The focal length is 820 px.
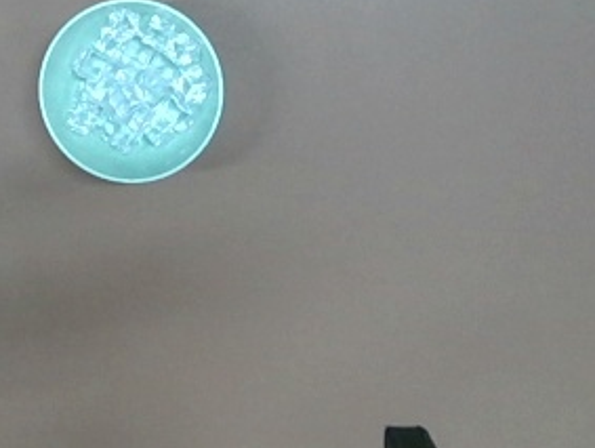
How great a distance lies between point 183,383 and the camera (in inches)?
27.00

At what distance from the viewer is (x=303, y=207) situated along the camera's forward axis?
2.160ft

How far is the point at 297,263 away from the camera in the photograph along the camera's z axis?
669mm

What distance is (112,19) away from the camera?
1.903ft

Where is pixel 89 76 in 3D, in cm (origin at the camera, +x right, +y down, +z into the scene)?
(-15.6, -11.0, 59.1)

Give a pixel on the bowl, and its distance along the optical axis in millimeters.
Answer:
(49, 93), 576 millimeters

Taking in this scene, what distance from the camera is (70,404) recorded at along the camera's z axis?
0.681 meters

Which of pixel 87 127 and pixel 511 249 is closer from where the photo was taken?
pixel 87 127

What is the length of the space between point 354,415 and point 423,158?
0.223 m

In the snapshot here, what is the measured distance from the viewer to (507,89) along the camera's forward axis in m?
0.651

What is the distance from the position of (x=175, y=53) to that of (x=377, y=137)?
0.173 meters

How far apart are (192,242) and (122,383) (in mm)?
135

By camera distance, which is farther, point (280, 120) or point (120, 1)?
point (280, 120)

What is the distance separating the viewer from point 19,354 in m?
0.666

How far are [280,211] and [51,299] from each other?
7.92 inches

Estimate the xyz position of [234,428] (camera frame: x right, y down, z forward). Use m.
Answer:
(-0.055, 0.170, 0.700)

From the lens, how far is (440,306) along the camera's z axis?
0.690 meters

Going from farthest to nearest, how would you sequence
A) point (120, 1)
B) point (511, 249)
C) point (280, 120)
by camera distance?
1. point (511, 249)
2. point (280, 120)
3. point (120, 1)
